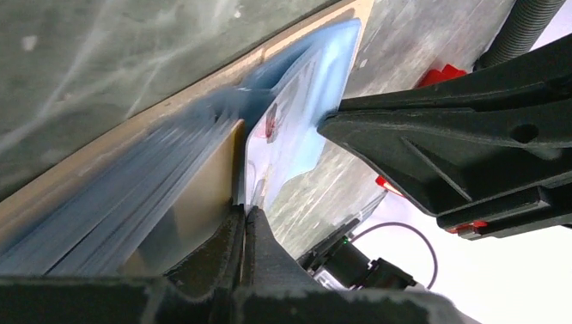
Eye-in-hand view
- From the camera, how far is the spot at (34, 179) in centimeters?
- about 8.0 cm
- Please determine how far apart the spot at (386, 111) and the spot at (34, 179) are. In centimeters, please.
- about 13.6 cm
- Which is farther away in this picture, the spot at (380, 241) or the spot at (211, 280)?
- the spot at (380, 241)
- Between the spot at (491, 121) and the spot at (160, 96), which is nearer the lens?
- the spot at (160, 96)
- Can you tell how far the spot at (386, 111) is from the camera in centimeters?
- about 16.7 cm
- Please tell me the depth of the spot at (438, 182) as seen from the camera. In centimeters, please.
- about 19.2 cm
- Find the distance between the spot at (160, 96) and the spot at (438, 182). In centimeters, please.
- about 14.9 cm
